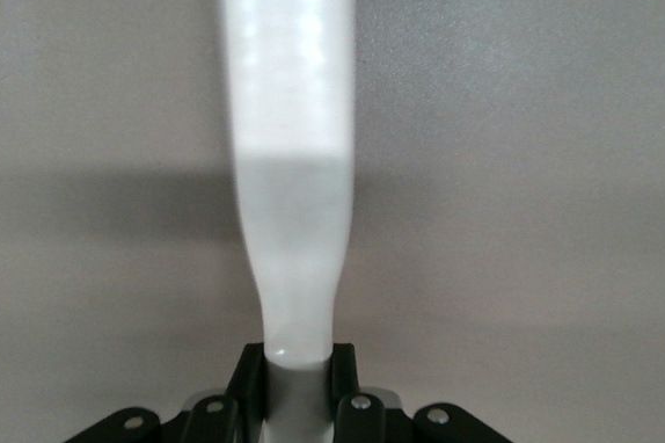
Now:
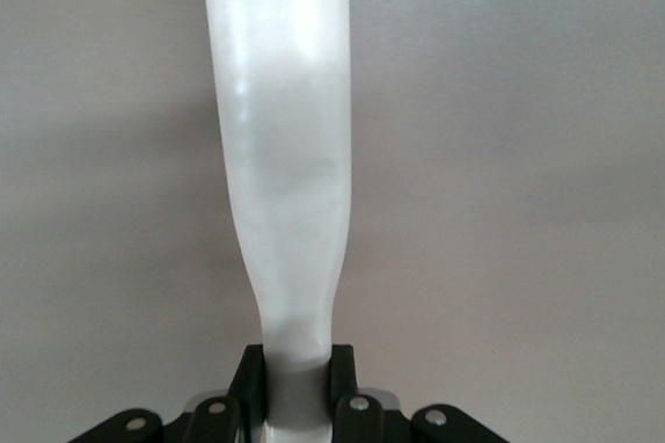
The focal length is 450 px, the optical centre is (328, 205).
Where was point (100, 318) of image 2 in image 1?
out of view
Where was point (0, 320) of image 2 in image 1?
out of view
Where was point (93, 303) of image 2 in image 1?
out of view
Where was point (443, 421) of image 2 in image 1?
on the gripper
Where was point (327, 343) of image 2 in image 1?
moved
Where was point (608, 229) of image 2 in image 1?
out of view
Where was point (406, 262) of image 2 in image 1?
[375, 63]
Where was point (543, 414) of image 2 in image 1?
[553, 426]
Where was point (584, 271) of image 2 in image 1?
out of view
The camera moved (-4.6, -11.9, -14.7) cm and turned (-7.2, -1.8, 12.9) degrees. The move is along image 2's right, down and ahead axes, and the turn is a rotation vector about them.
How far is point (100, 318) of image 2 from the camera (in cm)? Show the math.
Same point in image 1: out of view, so can't triangulate
Depth by eye ≈ 32.9 cm
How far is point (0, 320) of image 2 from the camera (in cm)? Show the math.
Same point in image 1: out of view, so can't triangulate
Depth by eye ≈ 33.0 cm
